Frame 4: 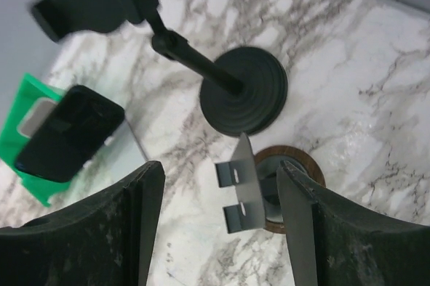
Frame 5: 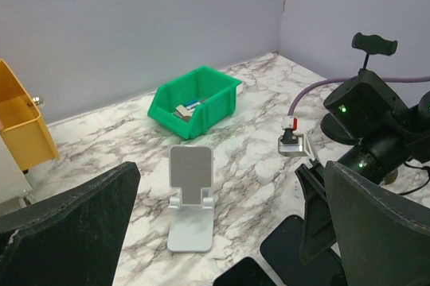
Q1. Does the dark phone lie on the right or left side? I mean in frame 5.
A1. right

